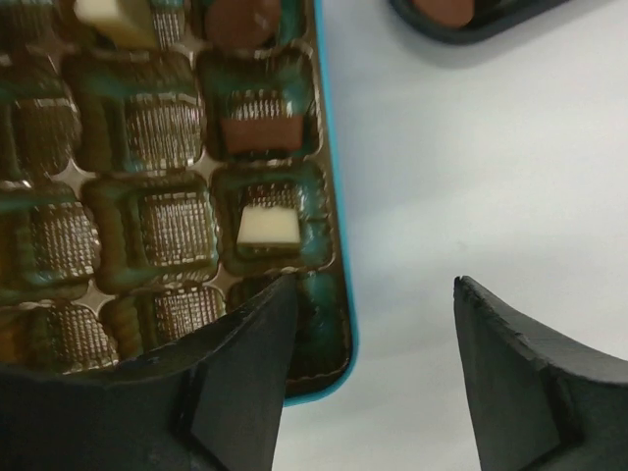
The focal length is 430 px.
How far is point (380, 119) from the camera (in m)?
0.218
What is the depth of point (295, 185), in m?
0.179
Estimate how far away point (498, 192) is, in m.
0.236
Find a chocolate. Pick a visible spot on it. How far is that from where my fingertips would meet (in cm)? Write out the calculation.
Where the fingertips would meet: at (374, 284), depth ≈ 15.0 cm
Chocolate: at (240, 20), depth ≈ 16.6 cm
Ahead = object depth − fingertip depth = 16.6 − 15.0 = 1.6 cm
Right of the fingertips ≈ -5.3 cm
Down from the fingertips ≈ -10.2 cm
Total distance = √(ahead² + right² + down²) = √(1.6² + (-5.3)² + (-10.2)²) = 11.6 cm
